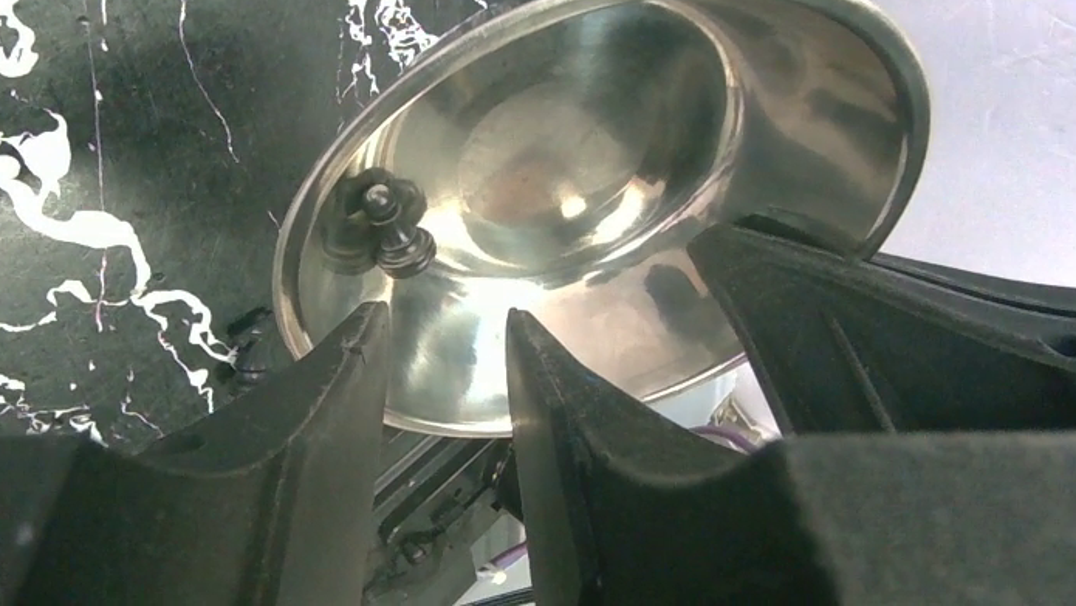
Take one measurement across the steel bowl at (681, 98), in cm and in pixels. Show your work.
Real size: about 13.0 cm
Edge pixels: (273, 275), (927, 117)
Size in pixels = sqrt((927 - 273)^2 + (275 - 117)^2) = 673 px
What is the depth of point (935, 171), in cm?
42.4
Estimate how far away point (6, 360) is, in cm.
20.2
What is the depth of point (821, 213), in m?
0.161
